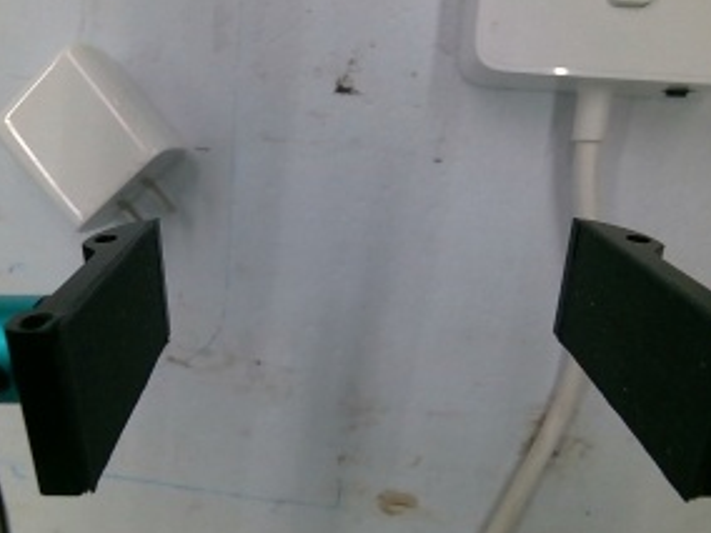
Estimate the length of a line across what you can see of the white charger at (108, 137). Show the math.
Real span ≈ 4.9 cm
Edge pixels: (47, 193), (150, 100)
Span in pixels = √((150 - 47)² + (193 - 100)²) = 139 px
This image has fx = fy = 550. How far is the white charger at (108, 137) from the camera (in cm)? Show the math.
Distance = focal length × real span / span in pixels = 550 × 4.9 / 139 = 19.4 cm
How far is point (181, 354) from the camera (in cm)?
22.3
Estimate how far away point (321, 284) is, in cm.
21.1
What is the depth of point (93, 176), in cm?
18.7
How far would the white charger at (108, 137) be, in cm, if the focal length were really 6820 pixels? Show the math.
Distance = focal length × real span / span in pixels = 6820 × 4.9 / 139 = 240.4 cm
